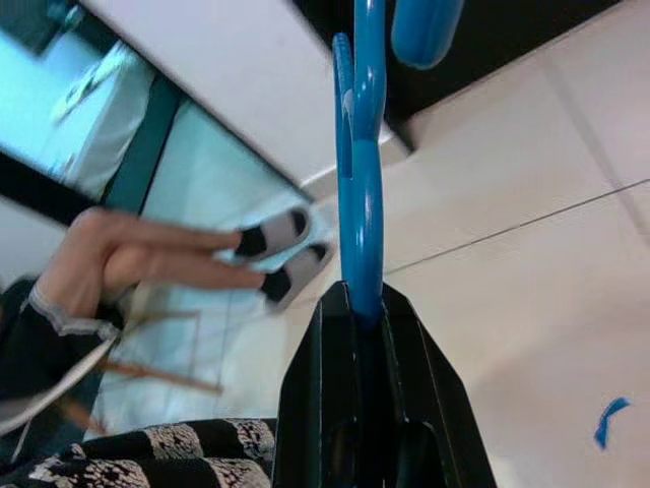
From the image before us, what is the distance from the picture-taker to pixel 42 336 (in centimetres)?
89.1

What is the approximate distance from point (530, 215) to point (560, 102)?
0.901ft

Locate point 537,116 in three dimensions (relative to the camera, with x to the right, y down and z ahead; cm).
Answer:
(46.7, -27.0, 90.0)

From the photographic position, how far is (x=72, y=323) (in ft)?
2.962

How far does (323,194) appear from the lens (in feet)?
4.021

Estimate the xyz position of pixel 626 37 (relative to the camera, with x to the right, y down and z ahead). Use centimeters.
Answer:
(63.3, -42.5, 86.6)

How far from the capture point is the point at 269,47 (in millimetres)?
882

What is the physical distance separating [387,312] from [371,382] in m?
0.013

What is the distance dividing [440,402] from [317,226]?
112.9 cm

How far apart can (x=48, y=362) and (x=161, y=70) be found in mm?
702

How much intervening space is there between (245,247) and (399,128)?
0.512m

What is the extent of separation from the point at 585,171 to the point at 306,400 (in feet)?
2.942

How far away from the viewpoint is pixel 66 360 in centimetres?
92.1

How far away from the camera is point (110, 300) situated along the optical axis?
94.1 cm

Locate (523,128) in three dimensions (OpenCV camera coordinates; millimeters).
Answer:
(439, -245, 908)

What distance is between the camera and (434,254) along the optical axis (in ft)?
2.956

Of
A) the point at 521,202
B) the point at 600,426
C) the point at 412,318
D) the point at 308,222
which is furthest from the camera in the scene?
the point at 308,222

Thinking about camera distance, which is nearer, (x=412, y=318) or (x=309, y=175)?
(x=412, y=318)

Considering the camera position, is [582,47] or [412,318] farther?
[582,47]

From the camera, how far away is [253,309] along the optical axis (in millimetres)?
1238

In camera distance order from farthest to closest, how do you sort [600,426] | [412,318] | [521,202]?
[521,202] → [600,426] → [412,318]

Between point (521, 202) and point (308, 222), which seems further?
point (308, 222)

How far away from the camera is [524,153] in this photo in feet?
2.890
